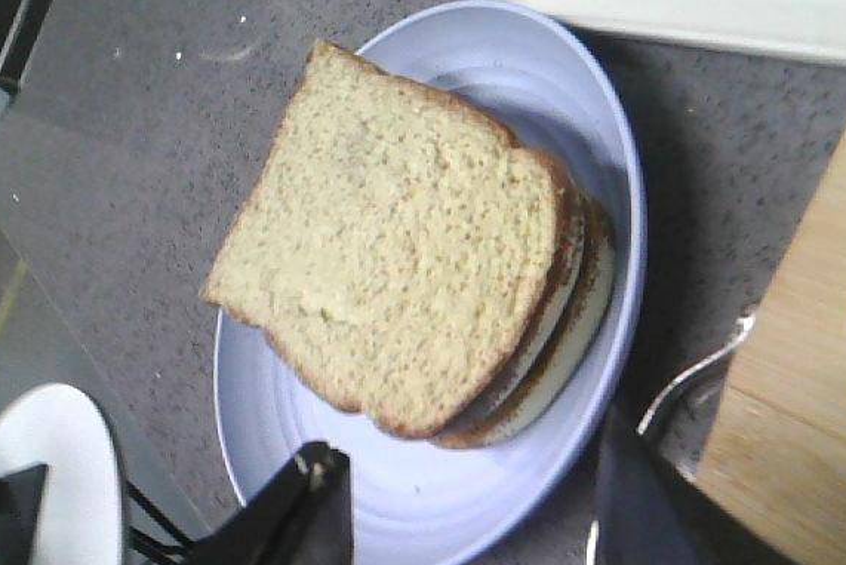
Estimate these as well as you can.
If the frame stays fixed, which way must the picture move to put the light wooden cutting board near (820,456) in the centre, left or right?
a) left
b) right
a
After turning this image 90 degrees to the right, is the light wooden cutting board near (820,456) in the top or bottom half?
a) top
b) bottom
b
